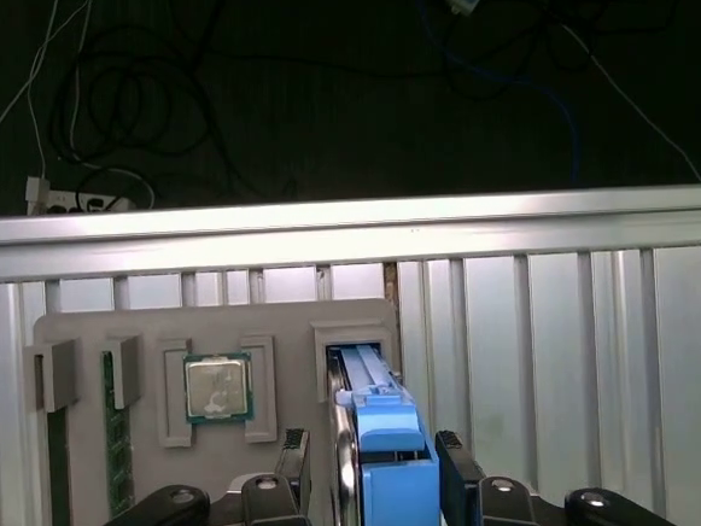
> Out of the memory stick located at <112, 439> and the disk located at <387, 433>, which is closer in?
disk
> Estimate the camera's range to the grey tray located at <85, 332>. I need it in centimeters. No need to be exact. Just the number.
27
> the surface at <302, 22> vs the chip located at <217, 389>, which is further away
surface at <302, 22>
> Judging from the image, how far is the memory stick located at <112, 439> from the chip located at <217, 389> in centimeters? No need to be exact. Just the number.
6
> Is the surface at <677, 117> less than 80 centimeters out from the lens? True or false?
false
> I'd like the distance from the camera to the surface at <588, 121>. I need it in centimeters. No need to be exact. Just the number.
117
